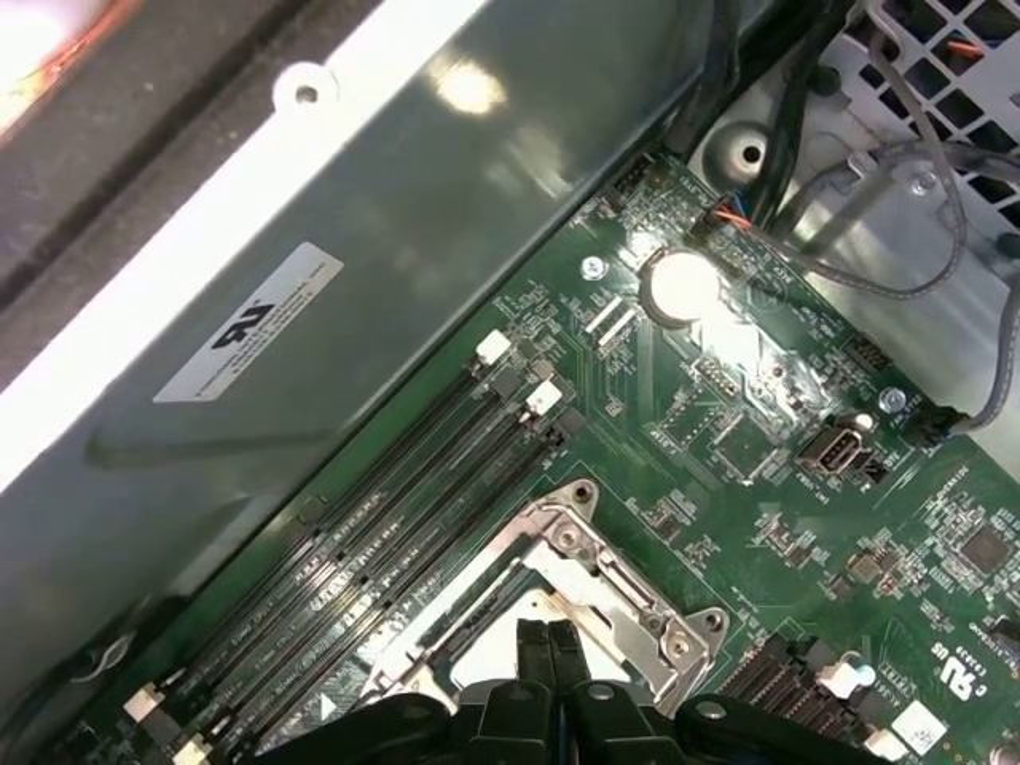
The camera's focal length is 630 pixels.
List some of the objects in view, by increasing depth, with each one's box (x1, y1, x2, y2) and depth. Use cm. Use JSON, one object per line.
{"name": "silver screw", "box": [695, 701, 727, 720], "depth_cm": 10.1}
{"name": "black cable", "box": [663, 0, 741, 161], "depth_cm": 14.3}
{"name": "silver screw", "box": [556, 524, 579, 550], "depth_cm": 18.8}
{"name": "gray cable", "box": [770, 140, 1020, 237], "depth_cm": 18.9}
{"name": "silver screw", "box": [878, 387, 908, 414], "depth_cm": 19.3}
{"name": "green circuit board", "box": [86, 158, 1020, 763], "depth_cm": 19.4}
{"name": "silver screw", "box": [580, 257, 609, 280], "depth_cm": 19.6}
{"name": "silver screw", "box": [910, 172, 939, 196], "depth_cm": 20.6}
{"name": "black cable", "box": [743, 0, 853, 230], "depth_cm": 20.8}

